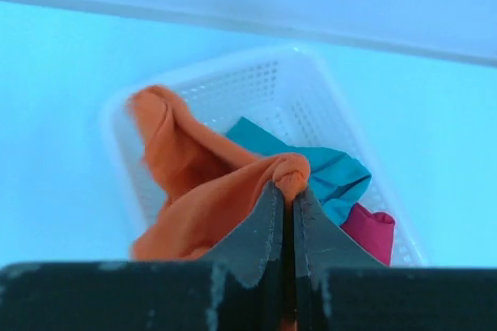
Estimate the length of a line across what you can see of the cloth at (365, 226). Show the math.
Real size ≈ 5.5 cm
Edges: (348, 216), (392, 242)
Apparent size = √((392 - 348)² + (242 - 216)²) = 51 px
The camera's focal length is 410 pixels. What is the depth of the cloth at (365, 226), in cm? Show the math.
Depth = focal length · real size / apparent size = 410 · 5.5 / 51 = 44.2 cm
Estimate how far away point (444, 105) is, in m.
0.65
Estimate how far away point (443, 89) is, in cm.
66.3
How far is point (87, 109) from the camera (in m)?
0.51
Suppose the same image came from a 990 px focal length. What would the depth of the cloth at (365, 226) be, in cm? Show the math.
Depth = focal length · real size / apparent size = 990 · 5.5 / 51 = 106.8 cm
